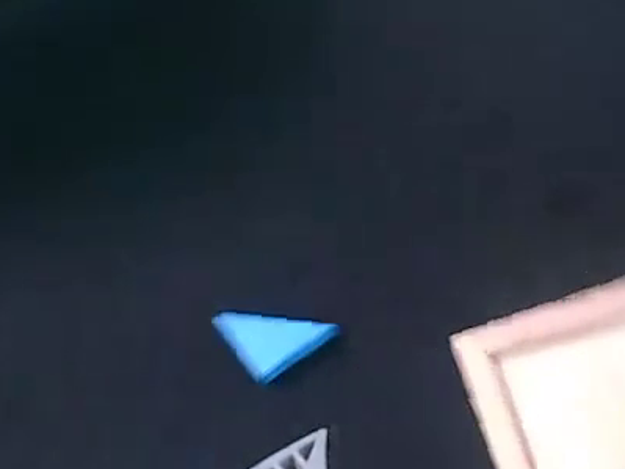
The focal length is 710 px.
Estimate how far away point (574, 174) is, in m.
0.287
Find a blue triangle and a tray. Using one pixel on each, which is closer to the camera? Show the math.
Blue triangle: pixel (273, 341), depth ≈ 27.2 cm
Tray: pixel (511, 443), depth ≈ 24.6 cm
Depths: 24.6 < 27.2
Closer: tray
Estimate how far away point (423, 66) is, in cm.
32.0
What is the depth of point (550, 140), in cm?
29.5
